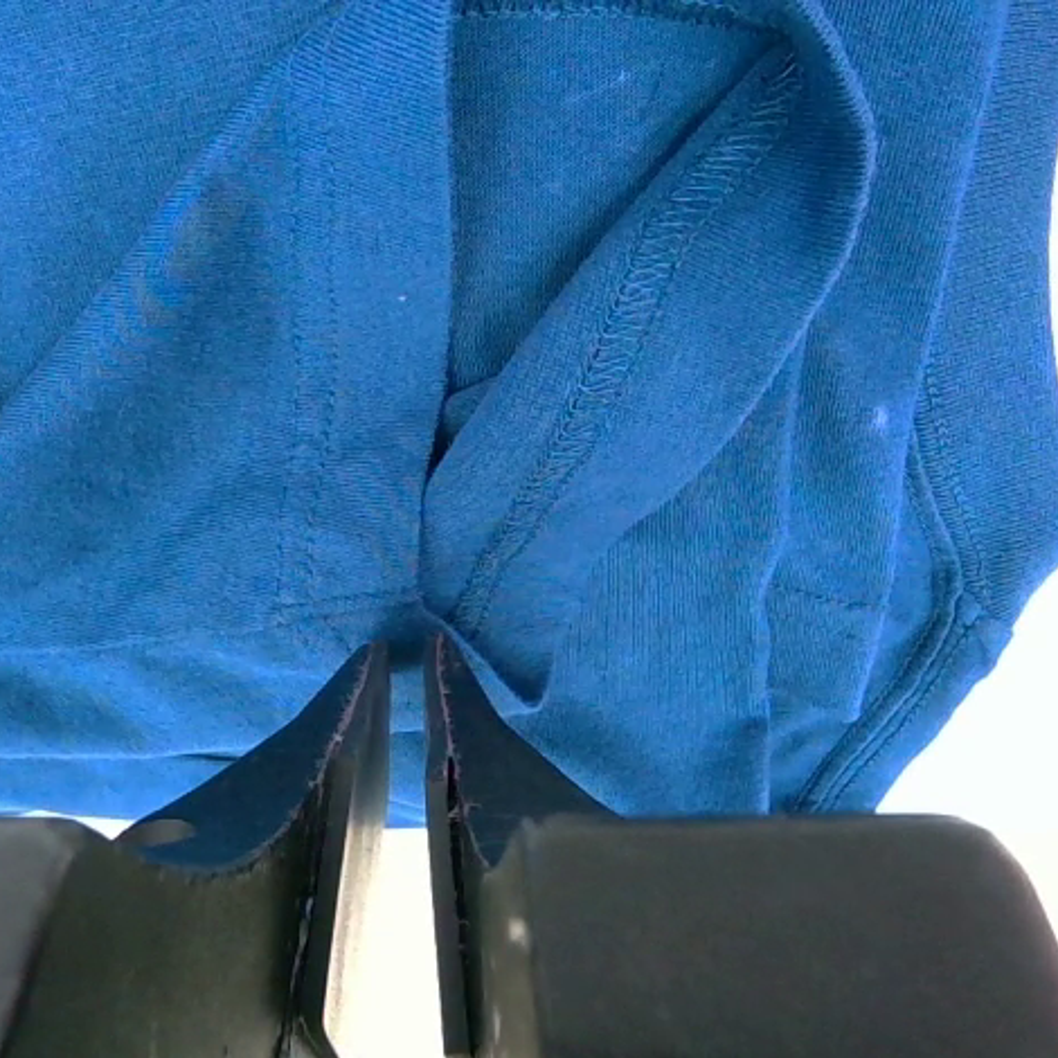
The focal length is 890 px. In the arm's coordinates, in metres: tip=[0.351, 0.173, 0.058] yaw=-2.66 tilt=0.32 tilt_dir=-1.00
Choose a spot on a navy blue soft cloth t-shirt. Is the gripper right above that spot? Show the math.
Navy blue soft cloth t-shirt: pixel (181, 350)
Spot straight below the gripper: (408, 651)
Error right in the image ~ -0.034 m
Error up in the image ~ 0.049 m
Image right, in the arm's axes = (cos(yaw), sin(yaw)) = (cos(-2.66), sin(-2.66)) = (-0.886, -0.463)
Image up, in the arm's axes = (-sin(yaw), cos(yaw)) = (0.463, -0.886)
Move = error right * image right + error up * image up = -0.034 * (-0.886, -0.463) + 0.049 * (0.463, -0.886) = (0.053, -0.028) m
Goal = tip + move = (0.351, 0.173) + (0.053, -0.028) = (0.404, 0.145) m
Length of the move = sqrt(0.053**2 + (-0.028)**2) = 0.060 m
Lined up (within 0.02 m)? 0.060 >= 0.02, so no
